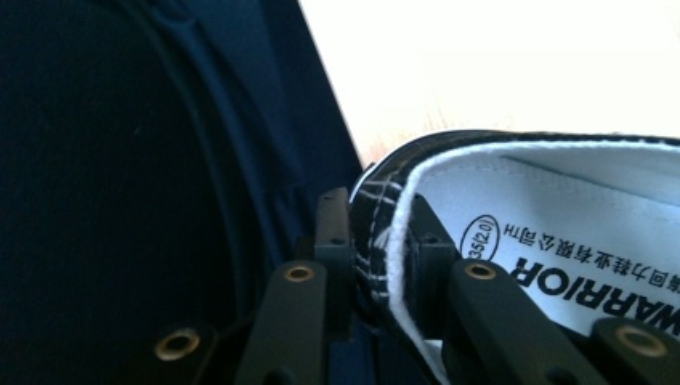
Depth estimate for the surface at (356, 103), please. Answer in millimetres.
Looks like 143 mm.

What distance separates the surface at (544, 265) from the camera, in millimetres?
Roughly 100 mm from the viewpoint.

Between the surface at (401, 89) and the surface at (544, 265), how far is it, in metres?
Around 0.082 m, point to point.

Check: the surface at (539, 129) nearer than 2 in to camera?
no

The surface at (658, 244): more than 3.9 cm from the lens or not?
yes

